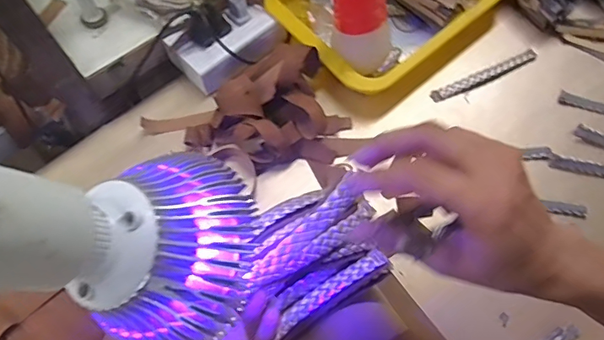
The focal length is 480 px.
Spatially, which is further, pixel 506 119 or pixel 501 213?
pixel 506 119

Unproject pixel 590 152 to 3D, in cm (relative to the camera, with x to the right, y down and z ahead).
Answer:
(30.4, -1.9, 49.8)

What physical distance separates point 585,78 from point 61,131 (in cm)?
58.3

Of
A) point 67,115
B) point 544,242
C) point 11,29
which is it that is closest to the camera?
point 544,242

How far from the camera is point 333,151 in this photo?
1.674 ft

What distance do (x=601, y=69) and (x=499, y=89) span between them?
12.6 cm

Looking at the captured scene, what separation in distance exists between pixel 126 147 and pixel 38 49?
0.128m

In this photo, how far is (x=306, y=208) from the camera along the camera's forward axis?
37.3 cm

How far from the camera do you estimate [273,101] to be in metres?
0.516

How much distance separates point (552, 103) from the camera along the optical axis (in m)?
0.533

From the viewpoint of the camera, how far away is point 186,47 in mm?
537

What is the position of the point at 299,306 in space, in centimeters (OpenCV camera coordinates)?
(-0.1, 9.6, 33.5)

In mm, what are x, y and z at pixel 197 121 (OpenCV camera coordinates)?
(-110, -51, 526)

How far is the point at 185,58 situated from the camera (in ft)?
1.742

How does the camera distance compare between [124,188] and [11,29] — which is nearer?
[124,188]

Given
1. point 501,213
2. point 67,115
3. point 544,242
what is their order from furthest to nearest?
point 67,115, point 544,242, point 501,213

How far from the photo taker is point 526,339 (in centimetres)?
42.4

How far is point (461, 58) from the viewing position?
1.864 ft

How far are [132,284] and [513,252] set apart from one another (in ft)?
0.604

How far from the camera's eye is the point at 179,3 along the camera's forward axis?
0.549 meters

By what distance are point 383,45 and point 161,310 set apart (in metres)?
0.398

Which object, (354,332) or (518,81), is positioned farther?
(518,81)

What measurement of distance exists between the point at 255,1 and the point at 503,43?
0.295 meters
